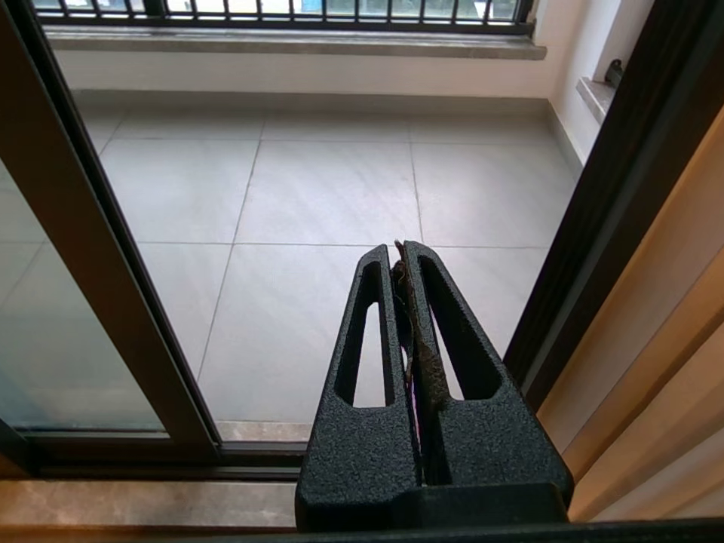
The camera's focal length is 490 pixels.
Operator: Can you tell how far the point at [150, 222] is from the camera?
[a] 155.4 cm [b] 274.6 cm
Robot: [a] 155.4 cm
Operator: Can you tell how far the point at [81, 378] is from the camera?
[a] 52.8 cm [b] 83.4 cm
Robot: [b] 83.4 cm
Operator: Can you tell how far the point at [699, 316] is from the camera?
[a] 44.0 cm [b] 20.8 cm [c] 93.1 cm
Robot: [a] 44.0 cm
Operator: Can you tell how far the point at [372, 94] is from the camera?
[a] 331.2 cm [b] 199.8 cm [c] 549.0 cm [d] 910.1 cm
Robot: [b] 199.8 cm
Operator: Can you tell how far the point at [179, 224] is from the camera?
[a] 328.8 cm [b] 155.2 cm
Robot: [b] 155.2 cm
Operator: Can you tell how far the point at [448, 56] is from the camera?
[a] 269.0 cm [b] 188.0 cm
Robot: [b] 188.0 cm
